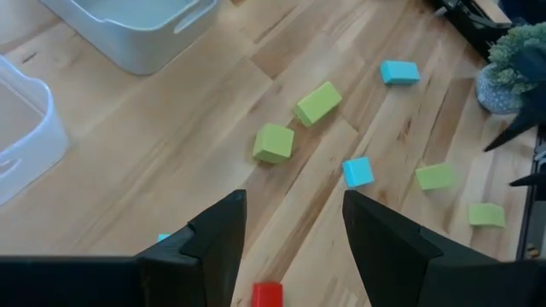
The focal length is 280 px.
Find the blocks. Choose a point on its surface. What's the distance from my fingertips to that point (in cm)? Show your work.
Where the fingertips would meet: pixel (300, 204), depth ≈ 11.0 cm
Blocks: pixel (273, 142), depth ≈ 27.3 cm
Ahead = object depth - fingertip depth = 27.3 - 11.0 = 16.3 cm
Right of the fingertips ≈ -1.1 cm
Down from the fingertips ≈ -3.2 cm
Straight-line distance = √(ahead² + right² + down²) = √(16.3² + (-1.1)² + (-3.2)²) = 16.6 cm
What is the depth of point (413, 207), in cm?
36.5
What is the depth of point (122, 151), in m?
0.245
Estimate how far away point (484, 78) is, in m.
0.460
